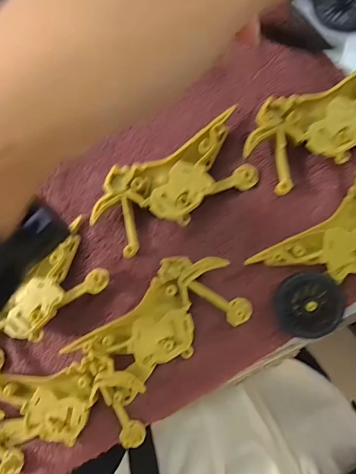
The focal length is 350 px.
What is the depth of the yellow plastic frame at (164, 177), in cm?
21.8
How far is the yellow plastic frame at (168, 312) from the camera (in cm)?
20.9
